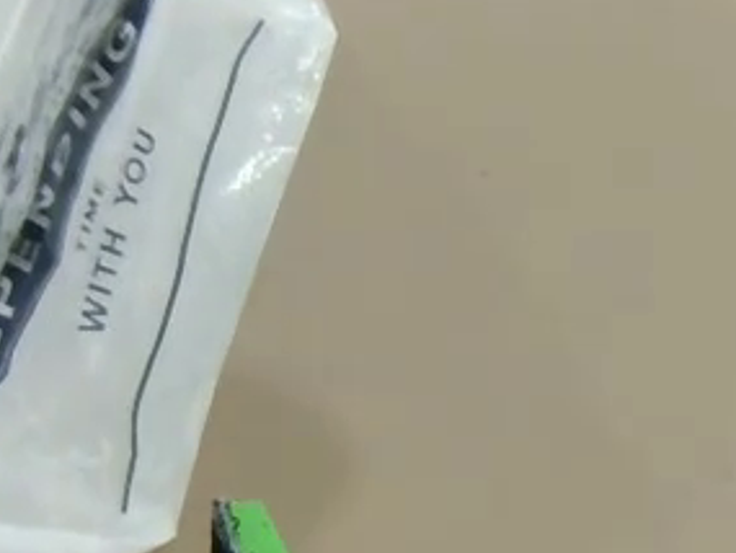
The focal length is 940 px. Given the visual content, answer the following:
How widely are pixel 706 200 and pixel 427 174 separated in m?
0.134

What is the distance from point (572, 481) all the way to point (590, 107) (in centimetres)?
17.6

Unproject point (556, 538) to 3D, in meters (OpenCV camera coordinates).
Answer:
(0.085, 0.121, 0.413)

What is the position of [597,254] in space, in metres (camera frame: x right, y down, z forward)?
(0.105, -0.011, 0.421)

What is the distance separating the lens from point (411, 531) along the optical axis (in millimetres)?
437

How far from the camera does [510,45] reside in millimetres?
447

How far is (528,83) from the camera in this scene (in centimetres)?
44.2

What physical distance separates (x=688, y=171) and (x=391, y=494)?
208 millimetres

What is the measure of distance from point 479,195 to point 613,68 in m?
0.089

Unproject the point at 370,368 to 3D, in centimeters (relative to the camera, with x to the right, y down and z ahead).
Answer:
(0.1, 4.4, 45.2)

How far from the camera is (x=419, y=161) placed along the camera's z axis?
0.456 m

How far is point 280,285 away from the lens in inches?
18.64

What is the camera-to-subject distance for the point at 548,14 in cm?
44.2

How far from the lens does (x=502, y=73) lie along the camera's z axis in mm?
447

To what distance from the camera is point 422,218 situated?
452 millimetres

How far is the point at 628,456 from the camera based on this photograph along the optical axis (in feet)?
1.333
